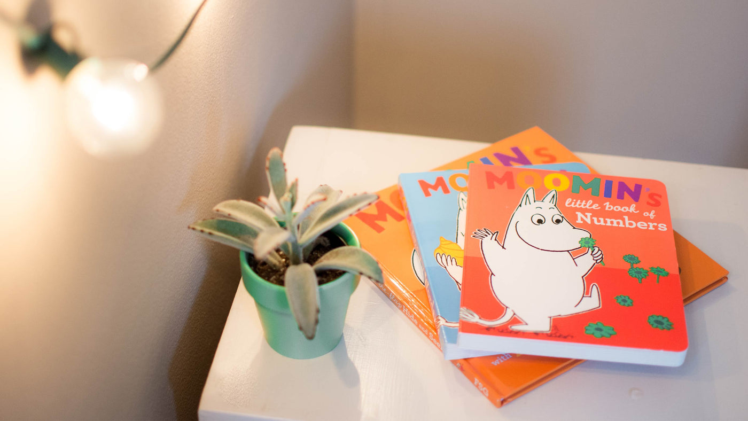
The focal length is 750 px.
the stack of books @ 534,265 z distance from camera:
50.2 cm
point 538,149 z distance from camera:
64.1 cm
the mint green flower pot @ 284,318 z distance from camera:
45.2 cm
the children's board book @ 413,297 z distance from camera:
51.2 cm
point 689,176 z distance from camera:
63.3 cm
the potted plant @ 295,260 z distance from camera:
45.1 cm
